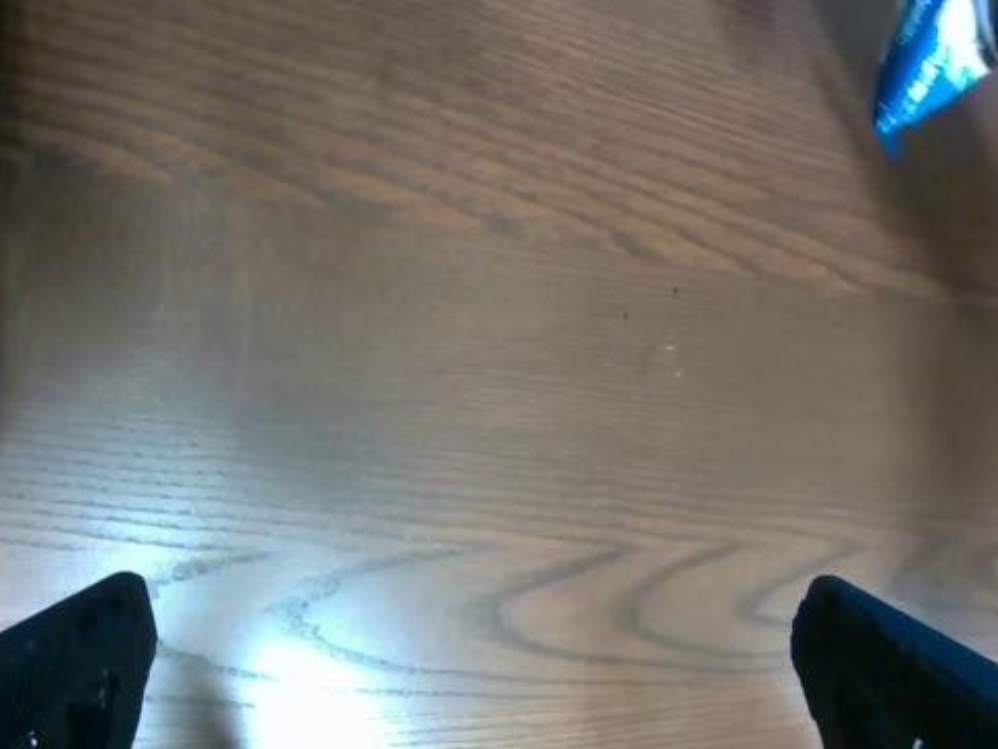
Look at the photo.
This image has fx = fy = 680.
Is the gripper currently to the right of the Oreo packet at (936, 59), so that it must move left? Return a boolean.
false
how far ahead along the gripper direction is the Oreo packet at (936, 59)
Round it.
21 centimeters
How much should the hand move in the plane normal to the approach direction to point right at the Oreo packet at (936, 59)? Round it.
right 18 centimeters / up 7 centimeters
